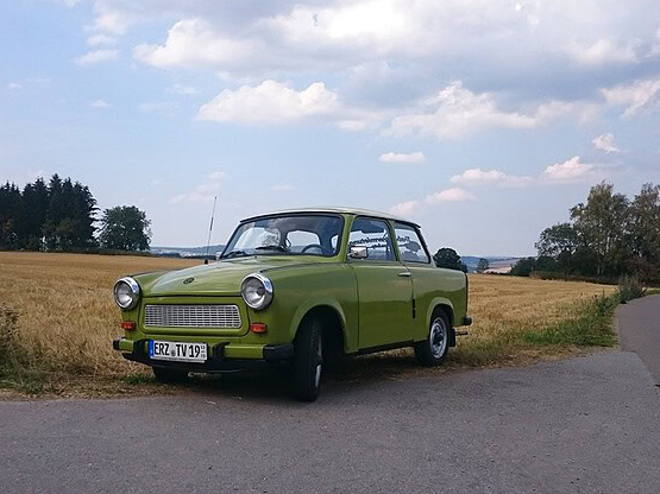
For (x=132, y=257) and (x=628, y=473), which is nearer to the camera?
(x=628, y=473)

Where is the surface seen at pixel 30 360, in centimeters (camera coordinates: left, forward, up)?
(284, 700, -108)

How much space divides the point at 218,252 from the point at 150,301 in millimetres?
1696

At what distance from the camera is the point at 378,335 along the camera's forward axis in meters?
7.33

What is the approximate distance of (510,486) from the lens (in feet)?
13.8

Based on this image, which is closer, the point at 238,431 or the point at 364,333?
the point at 238,431

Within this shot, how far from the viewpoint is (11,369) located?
6.68m

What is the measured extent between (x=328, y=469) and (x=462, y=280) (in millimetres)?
5649

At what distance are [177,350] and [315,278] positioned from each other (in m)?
1.30

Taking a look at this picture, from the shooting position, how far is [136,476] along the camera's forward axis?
4010 mm

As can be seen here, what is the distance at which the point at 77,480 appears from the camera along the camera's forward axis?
3904 millimetres

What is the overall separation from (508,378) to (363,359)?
191cm

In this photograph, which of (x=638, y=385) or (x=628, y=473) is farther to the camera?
(x=638, y=385)

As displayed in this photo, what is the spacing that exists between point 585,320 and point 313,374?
10.4 metres

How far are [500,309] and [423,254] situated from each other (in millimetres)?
11698

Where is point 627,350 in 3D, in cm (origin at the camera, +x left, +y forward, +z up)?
(-425, 1104, -149)

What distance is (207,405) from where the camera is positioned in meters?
5.95

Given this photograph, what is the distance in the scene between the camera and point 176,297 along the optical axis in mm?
6274

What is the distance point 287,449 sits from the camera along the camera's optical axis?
471 centimetres

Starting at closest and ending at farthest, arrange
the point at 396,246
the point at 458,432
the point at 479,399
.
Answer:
1. the point at 458,432
2. the point at 479,399
3. the point at 396,246

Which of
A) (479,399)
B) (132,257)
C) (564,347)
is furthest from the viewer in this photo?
(132,257)

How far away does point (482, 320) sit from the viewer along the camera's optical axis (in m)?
15.7

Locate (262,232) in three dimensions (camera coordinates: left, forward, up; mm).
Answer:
(696, 7683, 152)
